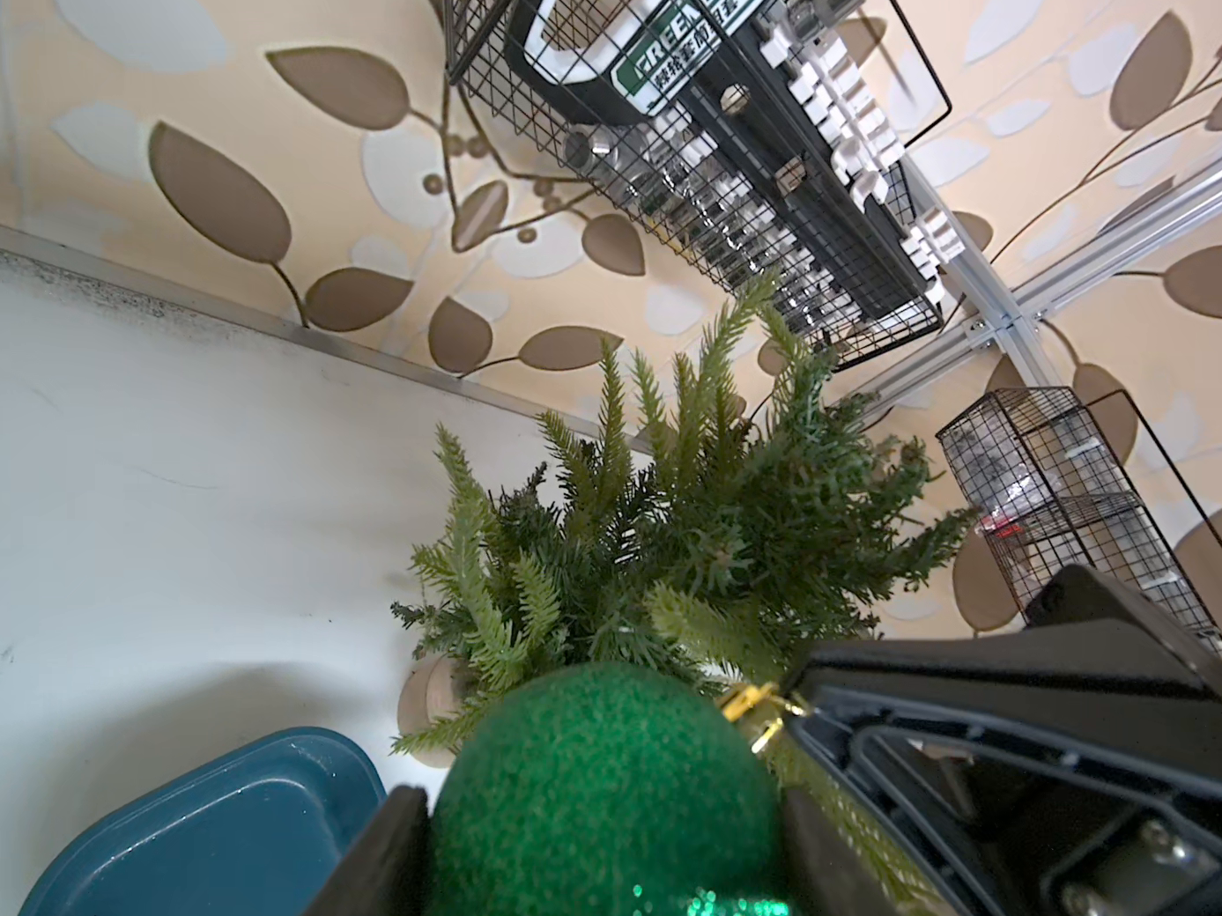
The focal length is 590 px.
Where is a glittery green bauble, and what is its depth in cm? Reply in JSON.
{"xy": [605, 894], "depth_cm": 6.9}
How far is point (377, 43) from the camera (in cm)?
37.8
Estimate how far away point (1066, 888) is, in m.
0.128
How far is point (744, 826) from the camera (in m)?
0.077
